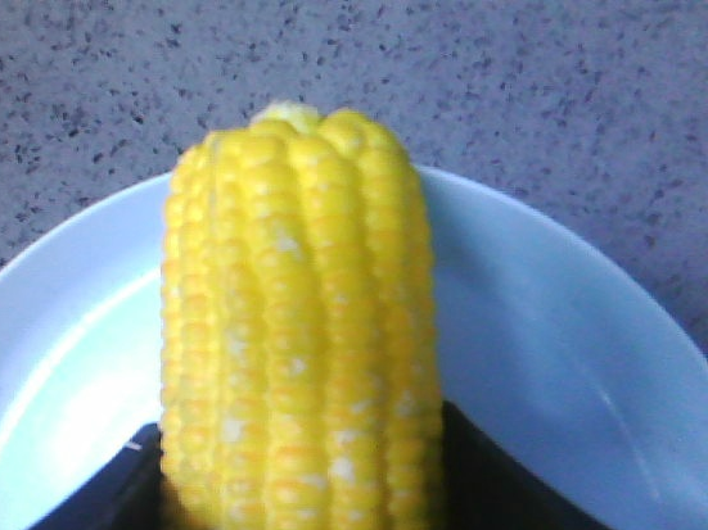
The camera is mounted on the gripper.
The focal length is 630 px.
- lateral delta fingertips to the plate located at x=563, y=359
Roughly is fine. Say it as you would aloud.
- right: fifty-five millimetres
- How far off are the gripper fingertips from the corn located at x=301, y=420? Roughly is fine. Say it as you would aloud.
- twenty-nine millimetres
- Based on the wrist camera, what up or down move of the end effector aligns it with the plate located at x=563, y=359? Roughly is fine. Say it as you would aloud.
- up: nine millimetres
